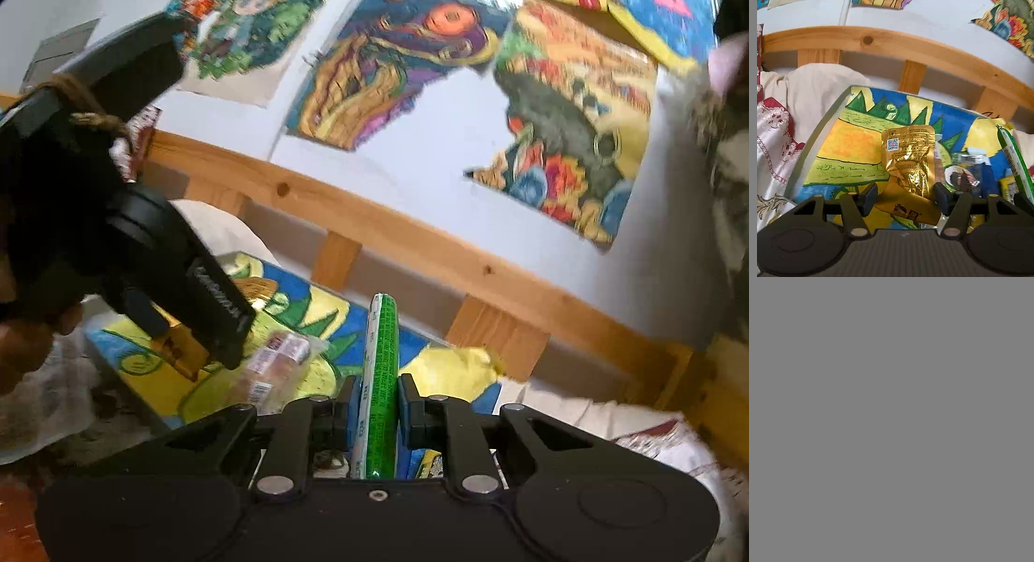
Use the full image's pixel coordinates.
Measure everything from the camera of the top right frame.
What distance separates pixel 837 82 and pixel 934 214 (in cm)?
29.3

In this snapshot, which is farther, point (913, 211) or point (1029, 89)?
point (1029, 89)

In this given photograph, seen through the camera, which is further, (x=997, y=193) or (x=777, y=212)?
(x=997, y=193)

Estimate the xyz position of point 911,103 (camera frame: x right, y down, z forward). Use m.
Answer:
(0.031, -0.070, 0.306)

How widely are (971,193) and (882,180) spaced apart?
0.134 meters

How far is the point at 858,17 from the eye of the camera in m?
0.287

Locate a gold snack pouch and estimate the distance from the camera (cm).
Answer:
[910,163], 14.6 cm

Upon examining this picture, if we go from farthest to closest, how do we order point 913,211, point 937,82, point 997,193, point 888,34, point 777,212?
point 937,82 → point 888,34 → point 997,193 → point 777,212 → point 913,211

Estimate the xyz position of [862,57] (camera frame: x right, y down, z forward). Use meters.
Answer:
(-0.072, -0.174, 0.302)

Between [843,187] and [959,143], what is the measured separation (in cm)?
21.4

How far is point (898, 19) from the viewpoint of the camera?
0.950 feet

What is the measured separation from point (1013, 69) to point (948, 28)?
21.3cm

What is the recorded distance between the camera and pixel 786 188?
0.532 ft

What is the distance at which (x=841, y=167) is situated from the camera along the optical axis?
224 millimetres

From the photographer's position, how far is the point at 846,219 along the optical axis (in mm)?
68

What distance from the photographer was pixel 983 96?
1.029ft

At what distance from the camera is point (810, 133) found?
10.11 inches

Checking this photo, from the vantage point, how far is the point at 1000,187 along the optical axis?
0.707 feet

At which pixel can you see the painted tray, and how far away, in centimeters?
(823,130), 24.5 centimeters
